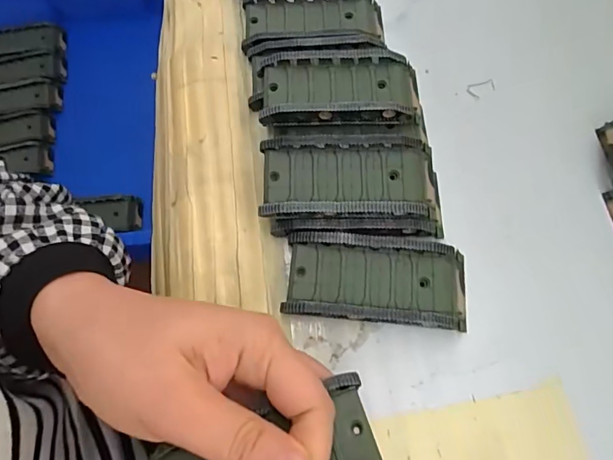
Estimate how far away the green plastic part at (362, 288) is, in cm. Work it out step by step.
Edge pixels: (288, 269), (465, 288)
True span ≈ 9.6 cm
Span in the image = √((465 - 288)² + (288 - 269)²) = 178 px
Focal length ≈ 450 px
Distance from the camera = focal length × true span / span in the image = 450 × 9.6 / 178 = 24.3 cm
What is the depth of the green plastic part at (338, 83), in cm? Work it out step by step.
Edge pixels: (261, 88), (417, 85)
True span ≈ 9.7 cm
Span in the image = √((417 - 261)² + (88 - 85)²) = 156 px
Distance from the camera = focal length × true span / span in the image = 450 × 9.7 / 156 = 28.0 cm
